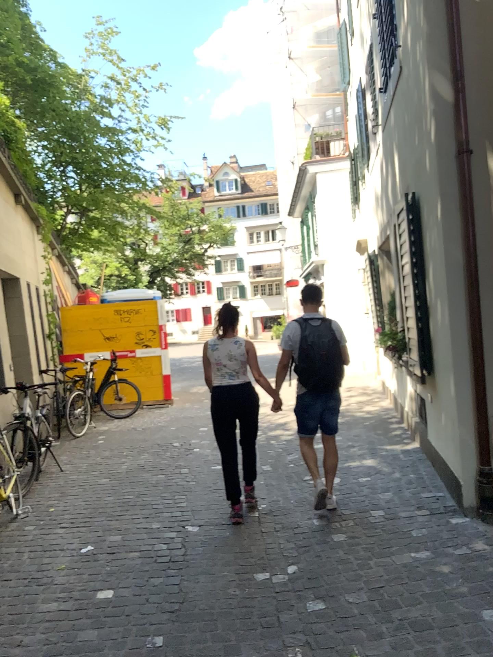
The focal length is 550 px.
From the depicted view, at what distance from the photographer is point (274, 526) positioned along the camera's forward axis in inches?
160

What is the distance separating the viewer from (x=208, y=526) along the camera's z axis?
13.5 feet

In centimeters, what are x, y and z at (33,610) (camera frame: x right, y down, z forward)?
(-115, 153, 297)

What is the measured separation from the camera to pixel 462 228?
143 inches

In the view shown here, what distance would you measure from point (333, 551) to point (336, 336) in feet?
4.91

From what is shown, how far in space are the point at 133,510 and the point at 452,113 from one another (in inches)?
151

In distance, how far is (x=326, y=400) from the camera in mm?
4188

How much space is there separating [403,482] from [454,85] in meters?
3.08

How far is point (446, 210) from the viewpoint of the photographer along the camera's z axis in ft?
12.3

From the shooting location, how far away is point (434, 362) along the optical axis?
4383 mm

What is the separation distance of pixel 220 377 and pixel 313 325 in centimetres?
83

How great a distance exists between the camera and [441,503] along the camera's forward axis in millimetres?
4105

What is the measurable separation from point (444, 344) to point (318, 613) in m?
2.09

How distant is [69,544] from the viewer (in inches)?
153

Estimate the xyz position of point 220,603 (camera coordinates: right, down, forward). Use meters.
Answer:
(-0.14, 1.49, 2.97)

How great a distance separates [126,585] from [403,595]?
157cm

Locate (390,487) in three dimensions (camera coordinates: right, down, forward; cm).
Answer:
(118, 133, 456)

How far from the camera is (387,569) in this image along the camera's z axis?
317cm
